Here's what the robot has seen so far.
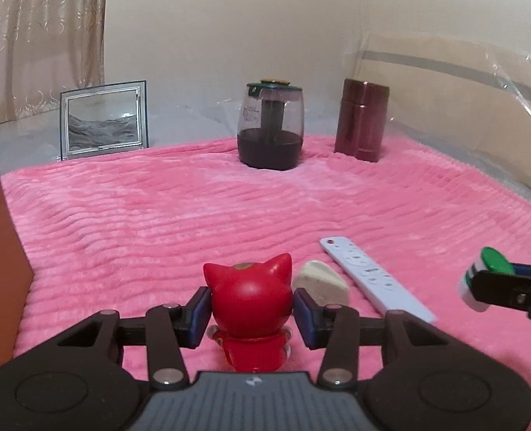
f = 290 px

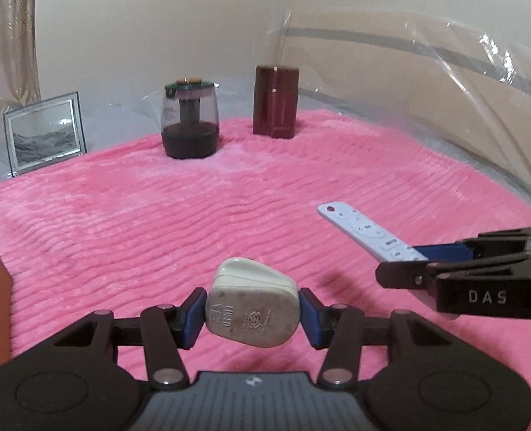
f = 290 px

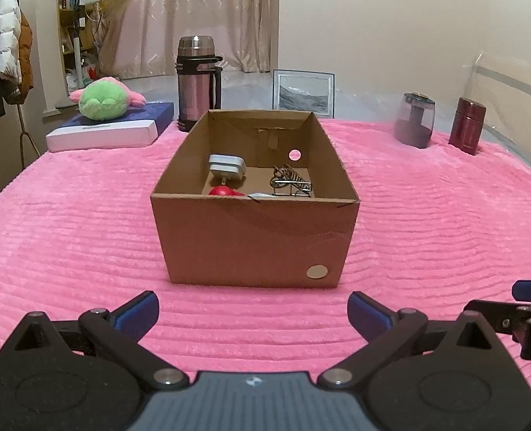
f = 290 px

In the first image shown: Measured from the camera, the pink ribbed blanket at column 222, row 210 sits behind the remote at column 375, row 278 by 10.7 centimeters.
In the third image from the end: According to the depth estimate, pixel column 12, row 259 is 18.4 centimeters from the camera.
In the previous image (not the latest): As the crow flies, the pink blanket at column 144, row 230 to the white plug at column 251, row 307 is 26.8 centimeters.
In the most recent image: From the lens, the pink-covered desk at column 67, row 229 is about 40.6 centimeters away.
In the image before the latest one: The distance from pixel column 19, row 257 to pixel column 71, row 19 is 106.4 centimeters.
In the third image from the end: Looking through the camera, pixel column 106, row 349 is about 6.6 centimeters away.
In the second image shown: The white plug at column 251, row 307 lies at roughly 13.6 centimeters from the camera.
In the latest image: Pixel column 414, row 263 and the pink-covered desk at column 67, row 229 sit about 55.1 centimeters from each other.
